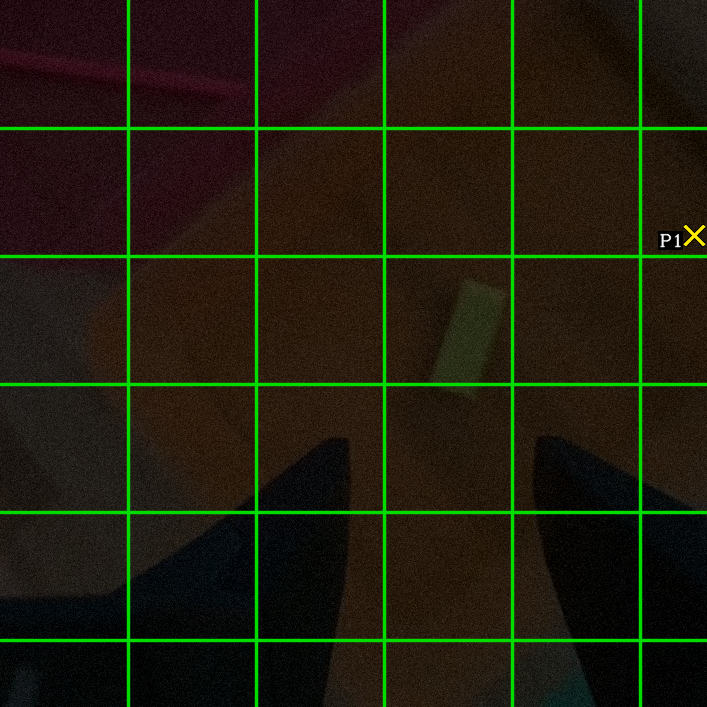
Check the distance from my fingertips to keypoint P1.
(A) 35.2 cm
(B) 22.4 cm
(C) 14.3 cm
(B) 22.4 cm
